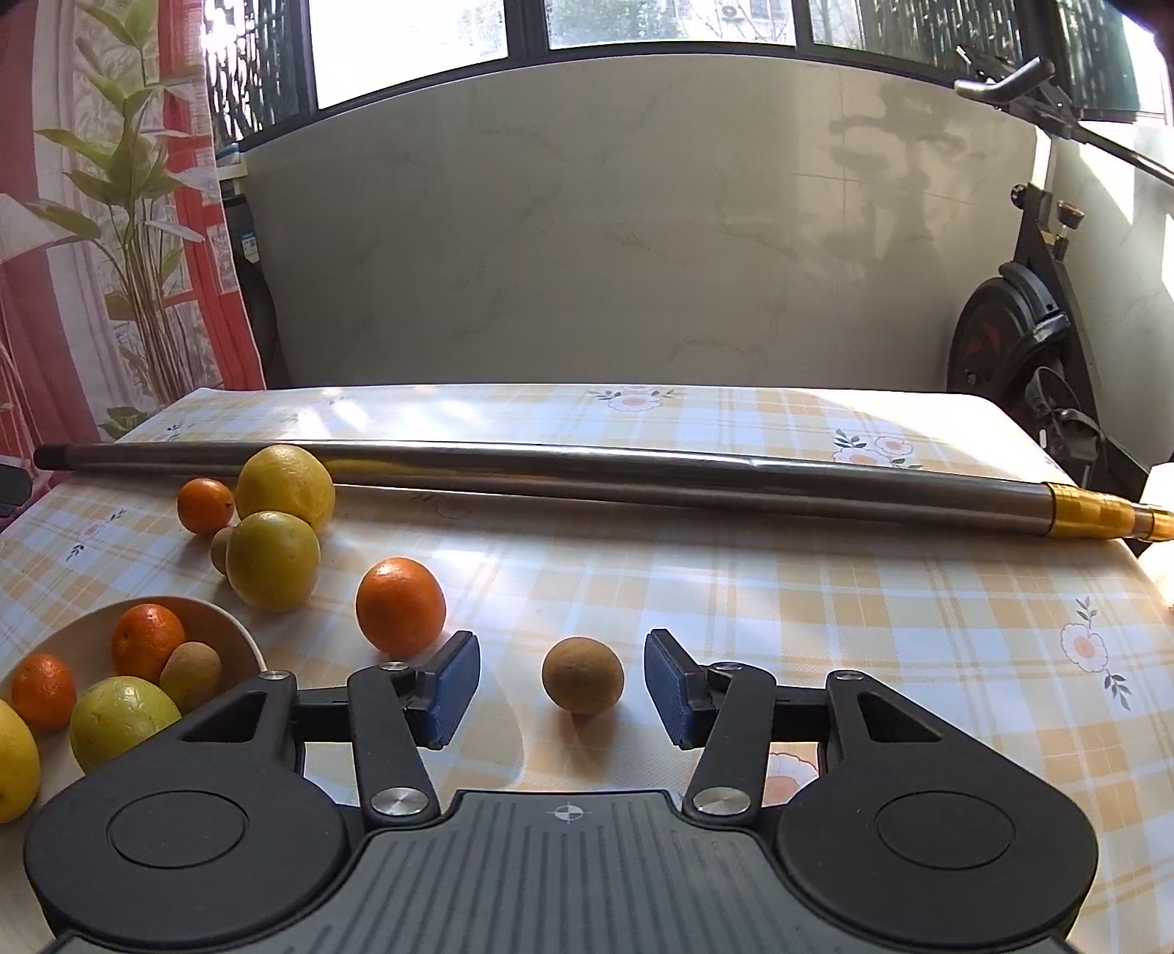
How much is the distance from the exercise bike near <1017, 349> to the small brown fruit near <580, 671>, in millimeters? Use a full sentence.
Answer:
Measured point to point, the exercise bike near <1017, 349> and the small brown fruit near <580, 671> are 1032mm apart.
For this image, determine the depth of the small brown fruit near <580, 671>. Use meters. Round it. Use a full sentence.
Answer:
Looking through the camera, the small brown fruit near <580, 671> is about 0.17m away.
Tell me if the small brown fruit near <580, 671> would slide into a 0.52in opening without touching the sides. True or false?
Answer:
False
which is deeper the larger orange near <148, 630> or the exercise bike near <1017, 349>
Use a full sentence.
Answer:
In this photo, of the larger orange near <148, 630> and the exercise bike near <1017, 349>, the more distant one is the exercise bike.
